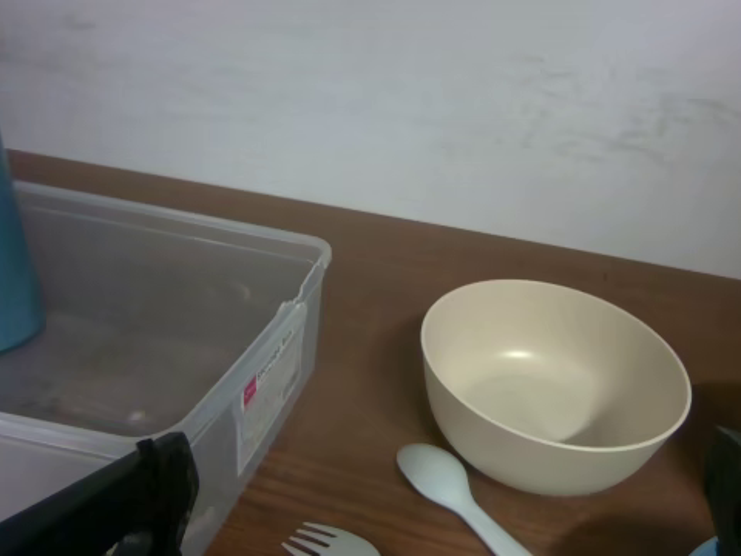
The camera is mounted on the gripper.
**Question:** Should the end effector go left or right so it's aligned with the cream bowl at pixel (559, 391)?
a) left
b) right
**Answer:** b) right

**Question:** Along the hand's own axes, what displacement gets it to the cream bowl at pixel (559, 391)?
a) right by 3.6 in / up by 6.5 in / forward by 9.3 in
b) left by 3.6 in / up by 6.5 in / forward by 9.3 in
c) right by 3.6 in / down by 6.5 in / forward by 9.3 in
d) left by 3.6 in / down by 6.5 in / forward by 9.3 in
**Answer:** c) right by 3.6 in / down by 6.5 in / forward by 9.3 in

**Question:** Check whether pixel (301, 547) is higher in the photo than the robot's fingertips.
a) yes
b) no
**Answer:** b) no

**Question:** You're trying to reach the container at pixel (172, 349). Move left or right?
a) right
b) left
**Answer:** b) left

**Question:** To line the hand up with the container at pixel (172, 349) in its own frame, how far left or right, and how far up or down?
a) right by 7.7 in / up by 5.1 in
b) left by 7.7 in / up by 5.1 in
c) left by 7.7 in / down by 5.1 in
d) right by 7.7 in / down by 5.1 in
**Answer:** c) left by 7.7 in / down by 5.1 in

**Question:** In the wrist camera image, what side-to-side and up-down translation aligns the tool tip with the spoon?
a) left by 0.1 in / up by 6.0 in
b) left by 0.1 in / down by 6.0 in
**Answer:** b) left by 0.1 in / down by 6.0 in

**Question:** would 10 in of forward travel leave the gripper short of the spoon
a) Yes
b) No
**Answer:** b) No

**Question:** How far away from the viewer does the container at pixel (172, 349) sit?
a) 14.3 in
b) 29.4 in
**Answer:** a) 14.3 in

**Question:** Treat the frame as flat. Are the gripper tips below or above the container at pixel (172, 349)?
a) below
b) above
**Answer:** a) below

